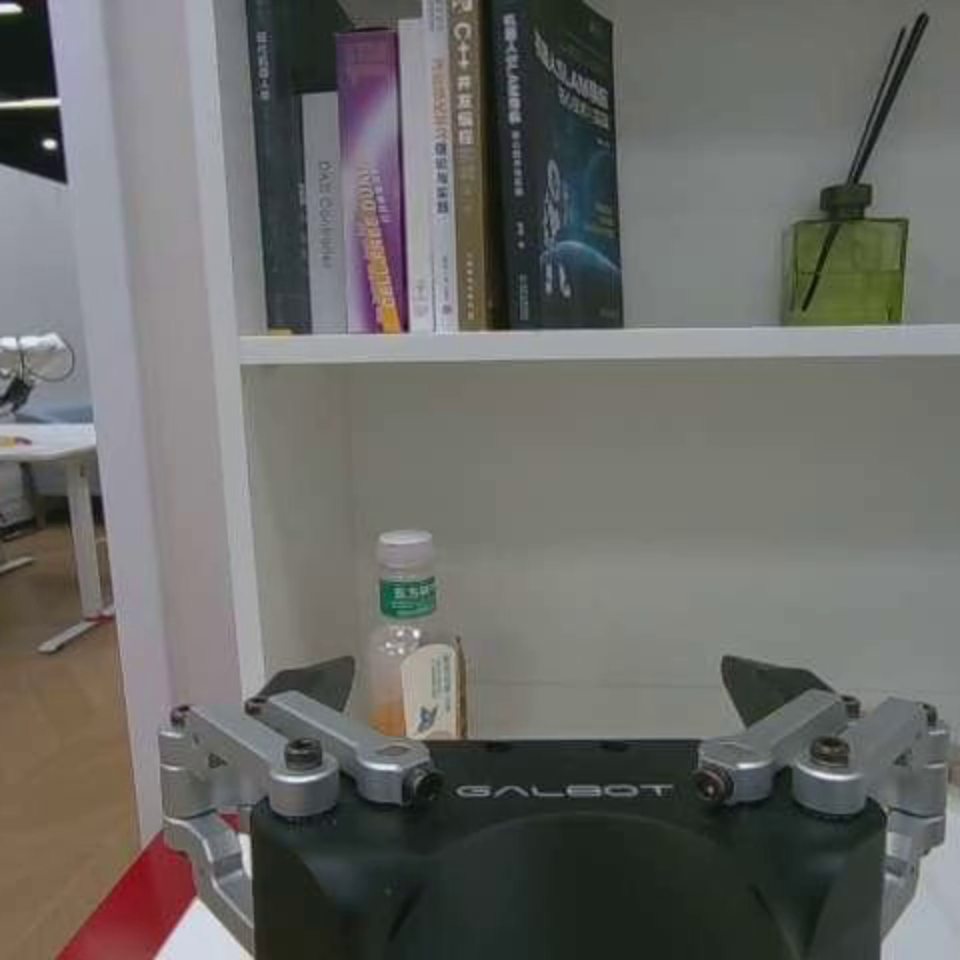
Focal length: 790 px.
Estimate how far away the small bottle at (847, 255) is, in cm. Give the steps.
Real size: about 9.4 cm
Opposite edges: (786, 253), (904, 257)
Size in pixels = sqrt((904 - 786)^2 + (257 - 253)^2) = 118 px
Depth = focal length * real size / size in pixels = 790 * 9.4 / 118 = 62.9 cm
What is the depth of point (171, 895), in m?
0.703
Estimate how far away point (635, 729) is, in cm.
69.6
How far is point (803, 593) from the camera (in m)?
0.747
